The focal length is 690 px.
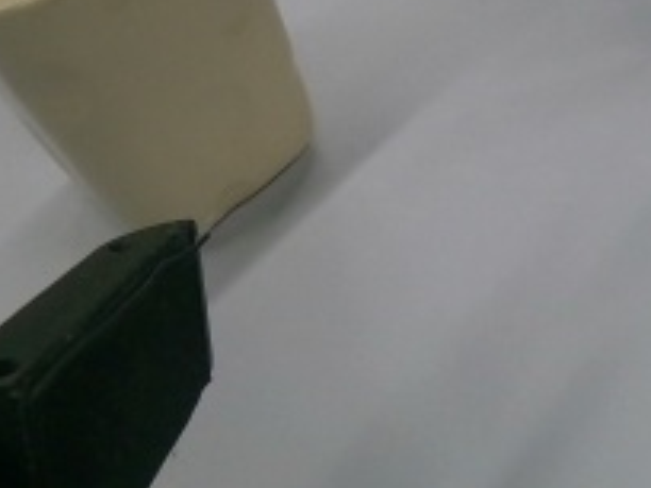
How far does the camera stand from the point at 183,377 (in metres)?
0.092

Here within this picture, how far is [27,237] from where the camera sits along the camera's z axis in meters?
0.282

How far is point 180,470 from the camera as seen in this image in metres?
0.211

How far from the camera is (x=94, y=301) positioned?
0.077 m

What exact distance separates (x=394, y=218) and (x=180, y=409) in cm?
16.1

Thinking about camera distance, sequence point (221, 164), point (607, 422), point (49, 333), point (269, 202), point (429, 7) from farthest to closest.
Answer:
point (429, 7), point (269, 202), point (221, 164), point (607, 422), point (49, 333)

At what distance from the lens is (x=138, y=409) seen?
0.082 metres

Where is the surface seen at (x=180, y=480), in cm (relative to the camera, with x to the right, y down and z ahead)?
(-4.0, 6.7, 20.9)

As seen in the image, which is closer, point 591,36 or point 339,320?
point 339,320

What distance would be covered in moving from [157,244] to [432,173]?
174mm

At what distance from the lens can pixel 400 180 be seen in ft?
0.832

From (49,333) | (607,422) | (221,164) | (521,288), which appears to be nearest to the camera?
(49,333)

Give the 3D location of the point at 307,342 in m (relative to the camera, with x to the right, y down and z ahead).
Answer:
(-0.005, 0.031, 0.224)

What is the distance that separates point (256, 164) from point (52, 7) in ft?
0.294

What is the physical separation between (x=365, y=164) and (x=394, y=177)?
0.014m

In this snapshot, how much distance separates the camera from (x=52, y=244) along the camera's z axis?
277mm

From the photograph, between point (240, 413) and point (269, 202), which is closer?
point (240, 413)

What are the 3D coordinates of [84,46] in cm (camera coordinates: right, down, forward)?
(-6.1, -5.1, 18.6)

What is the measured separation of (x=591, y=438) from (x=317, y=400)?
0.080m

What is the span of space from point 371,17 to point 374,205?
110 millimetres

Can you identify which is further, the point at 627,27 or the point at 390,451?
the point at 627,27

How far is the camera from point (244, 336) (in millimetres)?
232

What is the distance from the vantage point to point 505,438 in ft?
0.625
